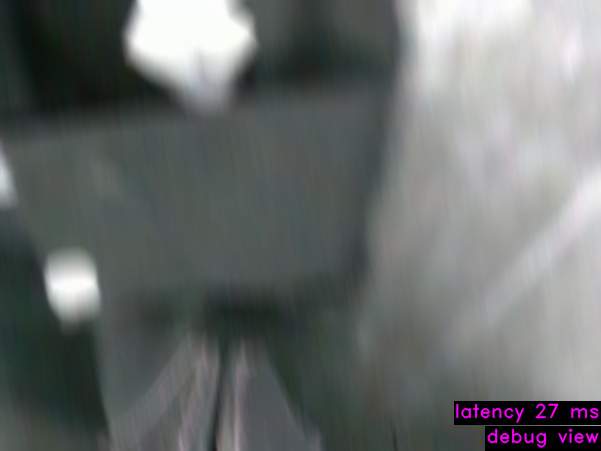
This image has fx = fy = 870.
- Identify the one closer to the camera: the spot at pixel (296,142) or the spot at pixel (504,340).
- The spot at pixel (296,142).
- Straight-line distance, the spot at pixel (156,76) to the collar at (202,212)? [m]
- 0.053 m.
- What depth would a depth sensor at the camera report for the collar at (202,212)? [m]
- 0.196 m.
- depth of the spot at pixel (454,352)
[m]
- 0.316 m.
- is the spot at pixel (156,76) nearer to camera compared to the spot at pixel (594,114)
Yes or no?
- Yes.
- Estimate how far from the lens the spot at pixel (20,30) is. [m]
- 0.239 m.
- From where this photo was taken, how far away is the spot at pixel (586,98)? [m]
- 0.279 m.
